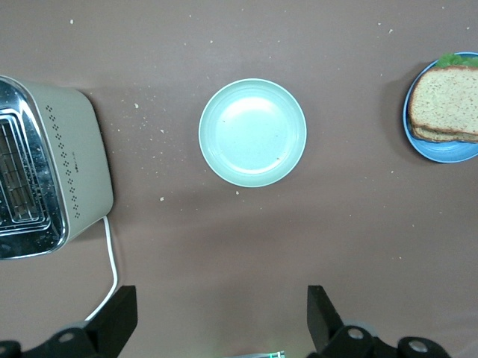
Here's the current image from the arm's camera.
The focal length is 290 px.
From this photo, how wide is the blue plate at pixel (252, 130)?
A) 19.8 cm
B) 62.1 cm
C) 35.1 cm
A
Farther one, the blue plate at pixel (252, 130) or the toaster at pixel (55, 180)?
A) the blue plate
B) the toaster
A
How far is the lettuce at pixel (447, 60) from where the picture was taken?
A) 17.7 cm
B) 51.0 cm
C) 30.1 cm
B
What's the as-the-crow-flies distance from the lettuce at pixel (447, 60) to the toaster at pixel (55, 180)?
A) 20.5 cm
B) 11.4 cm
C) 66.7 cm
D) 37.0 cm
C
